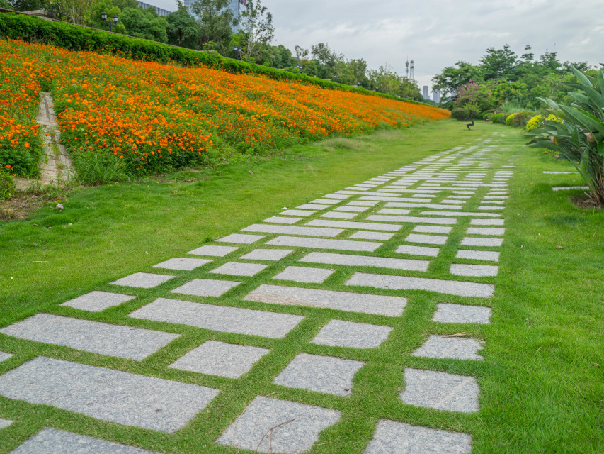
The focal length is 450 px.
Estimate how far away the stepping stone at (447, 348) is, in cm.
224.8
